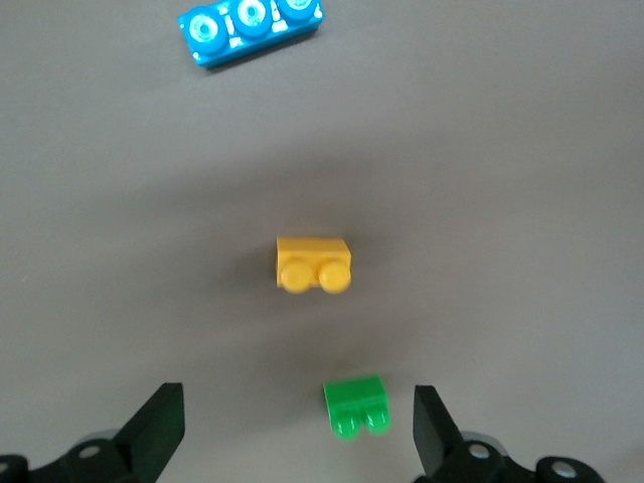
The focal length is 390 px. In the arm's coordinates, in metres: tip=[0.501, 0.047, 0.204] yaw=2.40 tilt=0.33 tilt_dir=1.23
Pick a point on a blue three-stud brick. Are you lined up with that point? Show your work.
Blue three-stud brick: at (224, 30)
Spot straight below the gripper: (281, 229)
Offset right in the picture ≈ -0.029 m
Offset up in the picture ≈ 0.155 m
Picture right, in the arm's axes = (cos(yaw), sin(yaw)) = (cos(2.40), sin(2.40)) = (-0.737, 0.675)
Picture up, in the arm's axes = (-sin(yaw), cos(yaw)) = (-0.675, -0.737)
Move = offset right * picture right + offset up * picture up = -0.029 * (-0.737, 0.675) + 0.155 * (-0.675, -0.737) = (-0.083, -0.134) m
Goal = tip + move = (0.501, 0.047) + (-0.083, -0.134) = (0.418, -0.087) m
Length of the move = sqrt((-0.083)^2 + (-0.134)^2) = 0.158 m
Lined up (within 0.02 m)? 0.158 >= 0.02, so no
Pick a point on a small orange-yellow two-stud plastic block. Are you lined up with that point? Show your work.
Small orange-yellow two-stud plastic block: at (309, 262)
Spot straight below the gripper: (281, 229)
Offset right in the picture ≈ 0.020 m
Offset up in the picture ≈ -0.016 m
Picture right, in the arm's axes = (cos(yaw), sin(yaw)) = (cos(2.40), sin(2.40)) = (-0.737, 0.675)
Picture up, in the arm's axes = (-sin(yaw), cos(yaw)) = (-0.675, -0.737)
Move = offset right * picture right + offset up * picture up = 0.020 * (-0.737, 0.675) + (-0.016) * (-0.675, -0.737) = (-0.004, 0.025) m
Goal = tip + move = (0.501, 0.047) + (-0.004, 0.025) = (0.497, 0.072) m
Length of the move = sqrt((-0.004)^2 + 0.025^2) = 0.025 m
Lined up (within 0.02 m)? 0.025 >= 0.02, so no
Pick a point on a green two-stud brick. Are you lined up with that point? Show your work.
Green two-stud brick: at (356, 401)
Spot straight below the gripper: (281, 229)
Offset right in the picture ≈ 0.062 m
Offset up in the picture ≈ -0.180 m
Picture right, in the arm's axes = (cos(yaw), sin(yaw)) = (cos(2.40), sin(2.40)) = (-0.737, 0.675)
Picture up, in the arm's axes = (-sin(yaw), cos(yaw)) = (-0.675, -0.737)
Move = offset right * picture right + offset up * picture up = 0.062 * (-0.737, 0.675) + (-0.180) * (-0.675, -0.737) = (0.076, 0.175) m
Goal = tip + move = (0.501, 0.047) + (0.076, 0.175) = (0.577, 0.222) m
Length of the move = sqrt(0.076^2 + 0.175^2) = 0.191 m
Lined up (within 0.02 m)? 0.191 >= 0.02, so no
